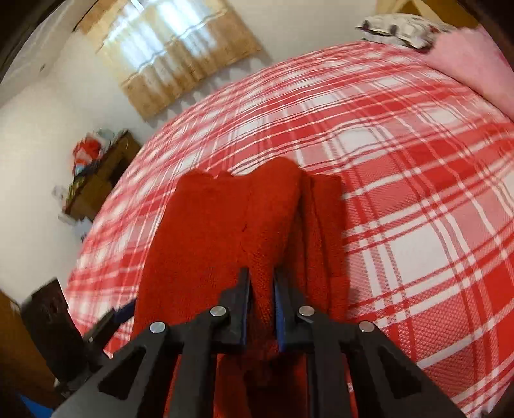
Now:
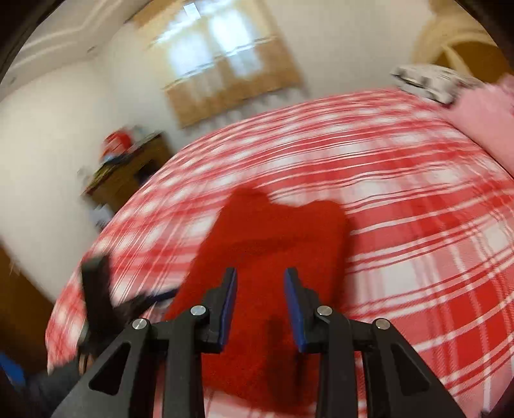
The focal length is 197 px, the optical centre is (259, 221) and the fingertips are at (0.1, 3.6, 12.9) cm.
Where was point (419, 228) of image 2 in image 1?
[428, 181]
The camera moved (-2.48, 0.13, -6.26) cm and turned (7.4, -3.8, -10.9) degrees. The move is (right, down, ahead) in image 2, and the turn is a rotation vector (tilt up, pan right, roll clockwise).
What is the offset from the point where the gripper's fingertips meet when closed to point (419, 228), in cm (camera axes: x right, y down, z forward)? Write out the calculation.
In image 1: (428, 181)
Lens distortion: too large to triangulate
Estimated depth ≈ 19.4 cm
Right of the camera ≈ 20.8 cm
Down from the camera ≈ 0.9 cm
From the fingertips = (right, down, depth) - fingertips = (20.8, 0.9, 19.4) - (0.1, 3.6, 12.9) = (20.7, -2.7, 6.5) cm
Between the fingers? no
